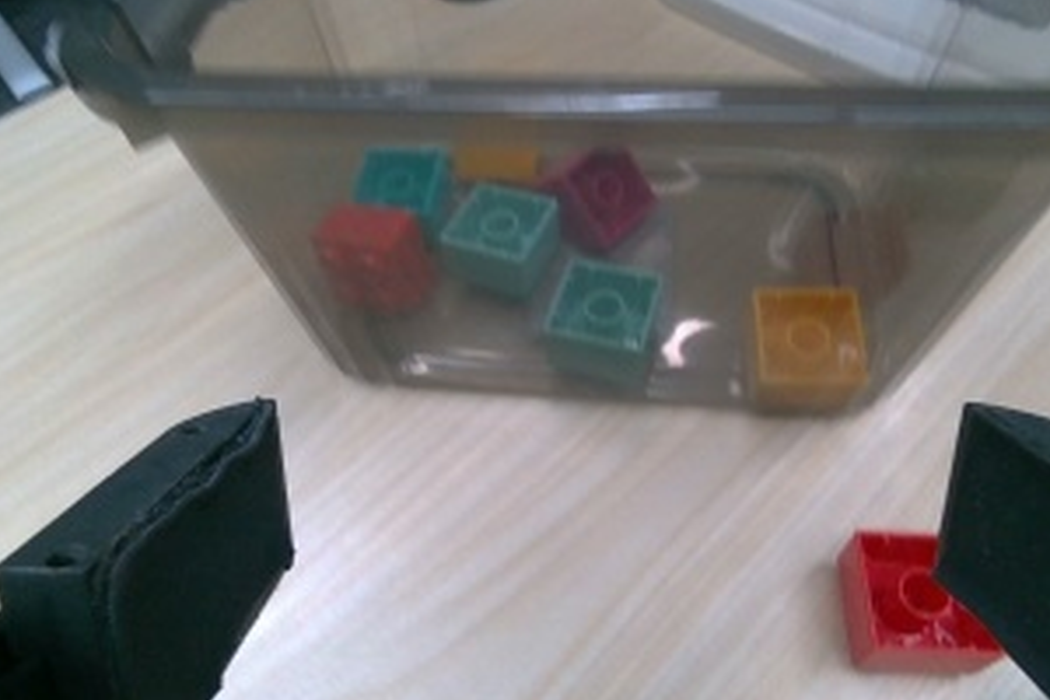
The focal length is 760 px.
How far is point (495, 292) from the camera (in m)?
0.207
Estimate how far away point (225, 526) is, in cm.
7.9
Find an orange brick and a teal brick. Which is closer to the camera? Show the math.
Orange brick: pixel (806, 362), depth: about 22.1 cm
Teal brick: pixel (502, 236), depth: about 18.6 cm
Compare the depths: 18.6 < 22.1
Answer: teal brick
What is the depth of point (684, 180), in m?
0.162
